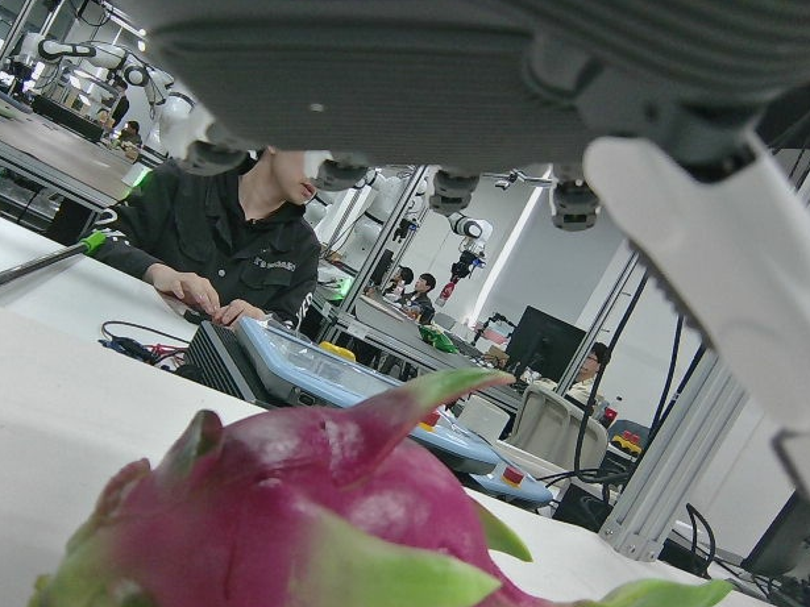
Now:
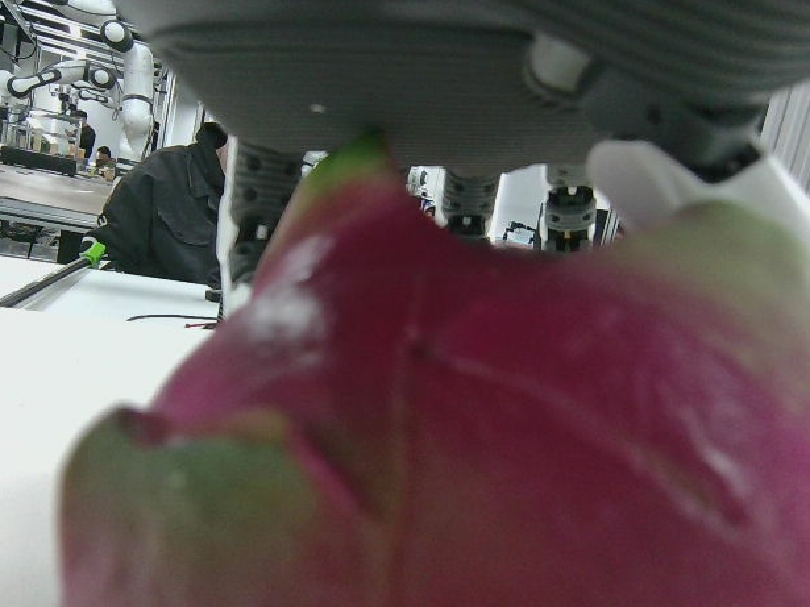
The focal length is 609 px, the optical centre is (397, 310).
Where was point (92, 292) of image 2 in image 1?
[80, 283]
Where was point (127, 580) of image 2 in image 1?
out of view
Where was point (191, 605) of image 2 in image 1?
out of view
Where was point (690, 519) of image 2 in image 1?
out of view
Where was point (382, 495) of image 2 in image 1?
out of view
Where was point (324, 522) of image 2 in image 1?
out of view
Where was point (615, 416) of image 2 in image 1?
out of view
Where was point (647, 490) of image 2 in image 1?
out of view
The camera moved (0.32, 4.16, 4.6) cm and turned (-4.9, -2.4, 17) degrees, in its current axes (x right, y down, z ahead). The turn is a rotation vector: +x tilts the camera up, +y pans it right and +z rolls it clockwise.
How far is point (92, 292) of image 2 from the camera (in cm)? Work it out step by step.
In image 1: (80, 283)
Lens distortion: small
Without the rotation = (80, 283) rotated by (4.9, 2.4, -17) degrees = (109, 321)
Parallax in y = 321 − 292 = 29 px
Pixels from centre = 321 − 310 = 11 px
Depth = (focal length × move down − pixels from centre × move ahead) ÷ parallax = (609 × 4.16 − 11 × 4.6) ÷ 29 = (2533.44 − 50.6) ÷ 29 = 2482.84 ÷ 29 = 85.6 cm
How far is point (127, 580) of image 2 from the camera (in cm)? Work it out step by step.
In image 1: out of view, so can't triangulate
Depth ≈ 7.8 cm
